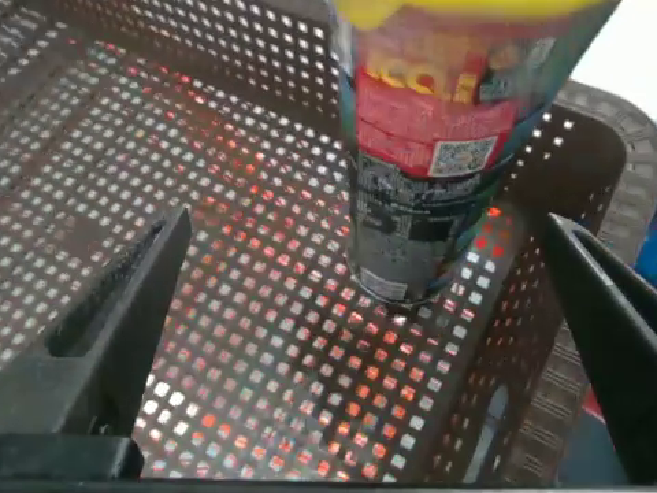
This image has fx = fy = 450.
[request] Answer this for the image: the surface at 322,426 closer to the camera than the can at 438,152?
[reply] no
[request] Distance, the can at 438,152 to the basket floor at 56,137?
[reply] 31.4 cm
[request] Checking: how far is the surface at 482,321 from the surface at 216,55?
[reply] 24.4 cm
[request] Please tell me whether the basket floor at 56,137 or the surface at 482,321 is farther from the camera.
[reply] the basket floor at 56,137
[request] For this image, determine the depth of the surface at 453,112.
[reply] 10.2 cm
[request] Judging by depth only, is the surface at 2,77 nearer to the viewer than the surface at 478,314?
[reply] no
[request] i need the depth for the surface at 216,55
[reply] 30.5 cm
